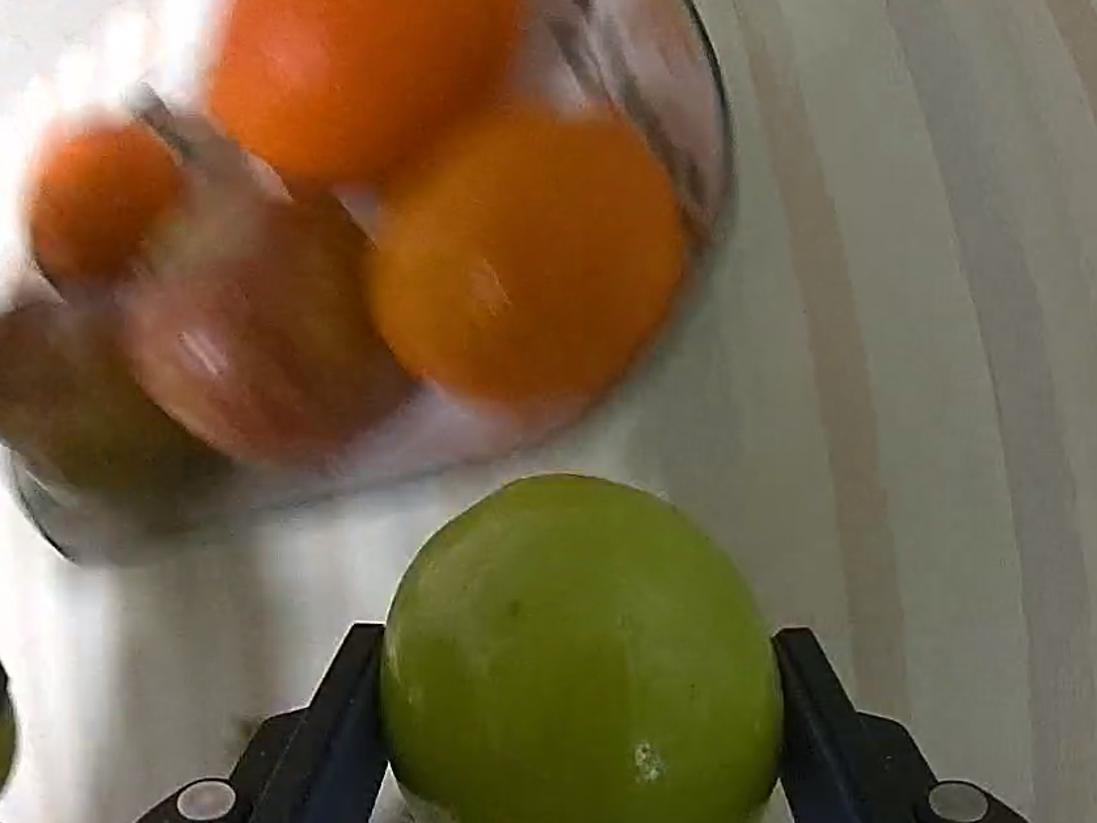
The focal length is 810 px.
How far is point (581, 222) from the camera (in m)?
0.134
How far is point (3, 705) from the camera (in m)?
0.130
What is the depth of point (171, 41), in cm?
27.9
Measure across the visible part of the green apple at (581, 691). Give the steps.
Real size ≈ 4.7 cm
Opposite edges: (382, 726), (775, 658)
Size in the image = √((775 − 382)² + (726 − 658)²) = 399 px
